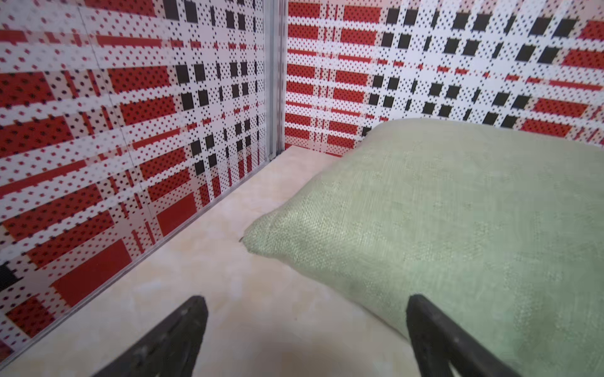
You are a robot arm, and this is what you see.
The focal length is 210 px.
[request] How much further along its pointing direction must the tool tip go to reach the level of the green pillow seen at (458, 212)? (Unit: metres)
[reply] Projected onto the approach axis, the distance from the fingertips to the green pillow seen at (458, 212) comes to 0.06 metres.
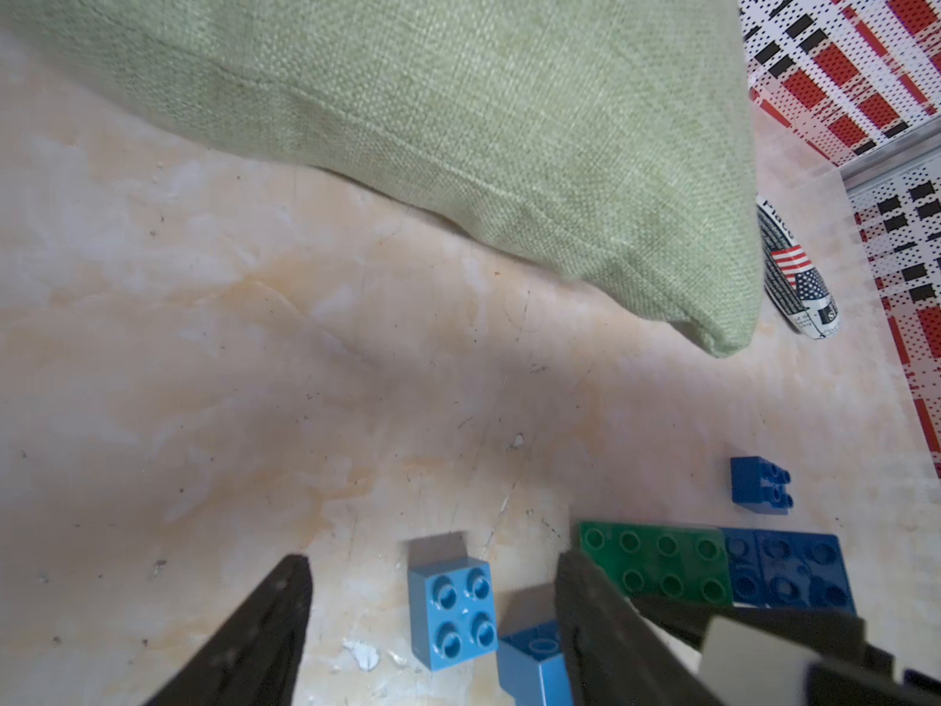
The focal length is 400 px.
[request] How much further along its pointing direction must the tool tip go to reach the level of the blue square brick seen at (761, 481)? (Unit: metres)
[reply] Projected onto the approach axis, the distance from the fingertips to the blue square brick seen at (761, 481) comes to 0.15 metres.
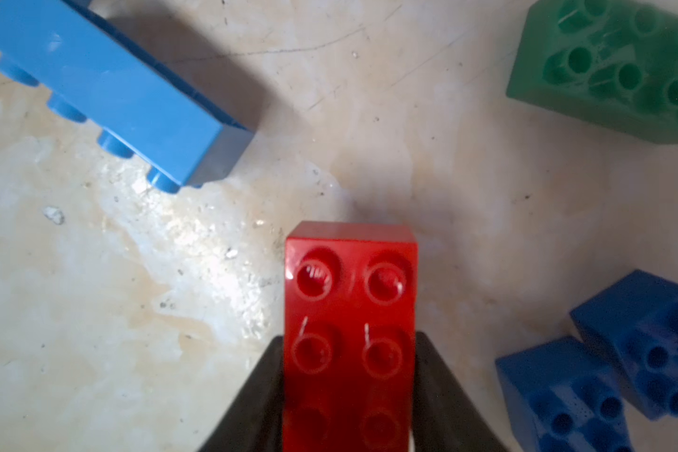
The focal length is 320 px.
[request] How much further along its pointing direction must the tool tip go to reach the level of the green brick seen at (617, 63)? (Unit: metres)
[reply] Projected onto the approach axis, the distance from the fingertips to the green brick seen at (617, 63) comes to 0.04 metres.
